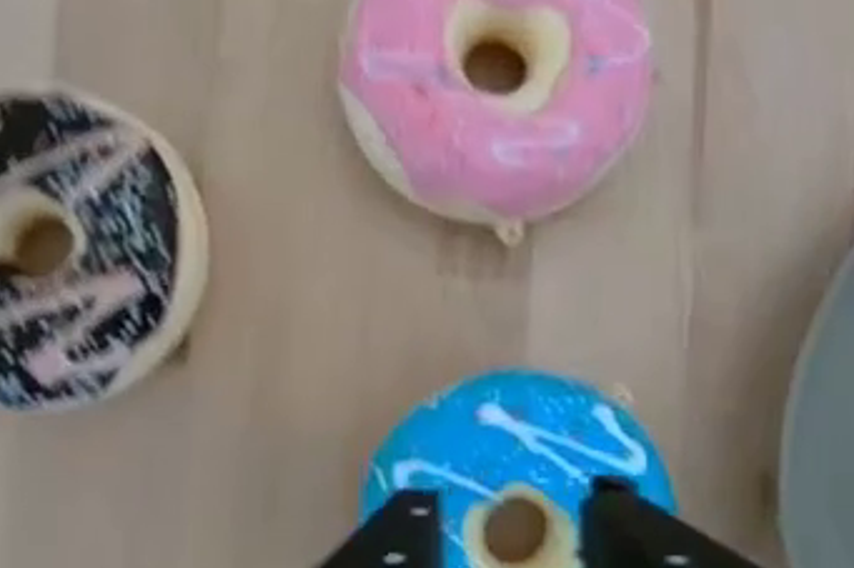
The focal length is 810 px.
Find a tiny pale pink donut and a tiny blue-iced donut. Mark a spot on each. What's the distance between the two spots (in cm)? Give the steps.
Tiny pale pink donut: at (492, 156), depth ≈ 20.1 cm
Tiny blue-iced donut: at (509, 441), depth ≈ 20.6 cm
Gap in the image plane ≈ 7.2 cm
Depth gap = 20.6 − 20.1 = 0.5 cm
Straight-line distance = √(gap in the image plane² + depth gap²) = √(7.2² + 0.5²) = 7.2 cm
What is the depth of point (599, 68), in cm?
20.5
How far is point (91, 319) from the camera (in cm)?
19.4
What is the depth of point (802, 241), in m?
0.23
